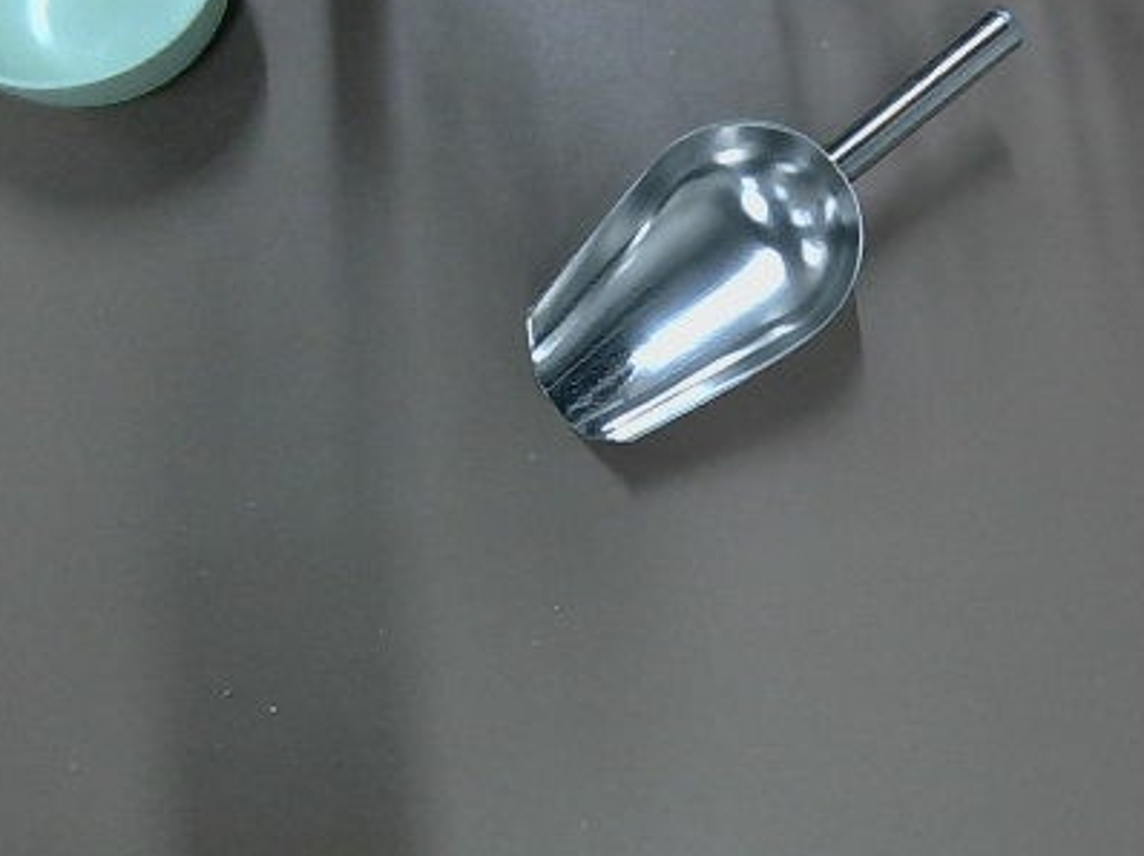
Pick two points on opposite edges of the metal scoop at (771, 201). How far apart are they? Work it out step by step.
Real span ≈ 8.9 cm
Opposite edges: (695, 131), (855, 280)
Span in the image = √((855 − 695)² + (280 − 131)²) = 219 px
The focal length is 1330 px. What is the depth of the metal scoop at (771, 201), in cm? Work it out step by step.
Distance = focal length × real span ÷ span in the image = 1330 × 8.9 ÷ 219 = 54.1 cm
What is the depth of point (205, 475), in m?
0.540
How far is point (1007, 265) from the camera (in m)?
0.566
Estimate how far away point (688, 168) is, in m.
0.536
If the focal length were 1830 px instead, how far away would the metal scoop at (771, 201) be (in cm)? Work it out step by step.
Distance = focal length × real span ÷ span in the image = 1830 × 8.9 ÷ 219 = 74.4 cm
